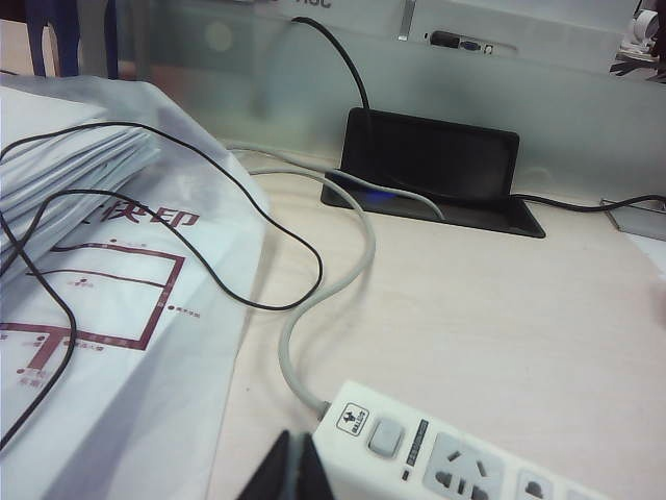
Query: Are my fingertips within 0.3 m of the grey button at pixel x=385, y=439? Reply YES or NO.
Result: YES.
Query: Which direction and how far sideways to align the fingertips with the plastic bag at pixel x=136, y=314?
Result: Left by 0.121 m.
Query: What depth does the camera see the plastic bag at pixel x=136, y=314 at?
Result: 0.297 m.
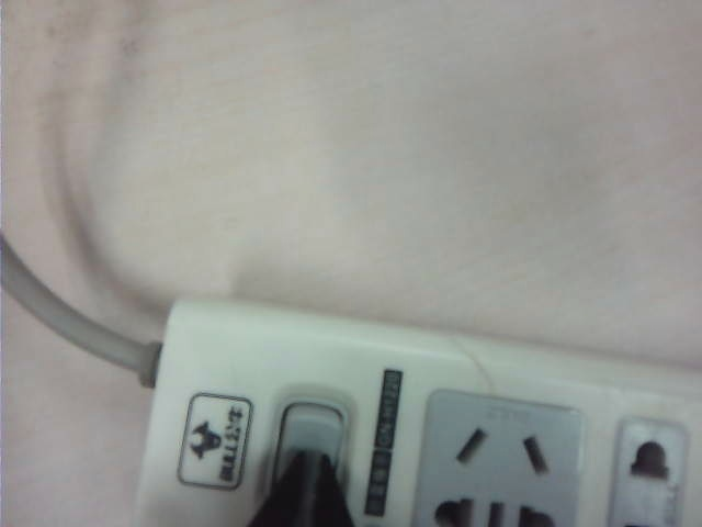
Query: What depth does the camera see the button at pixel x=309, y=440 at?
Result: 0.092 m.
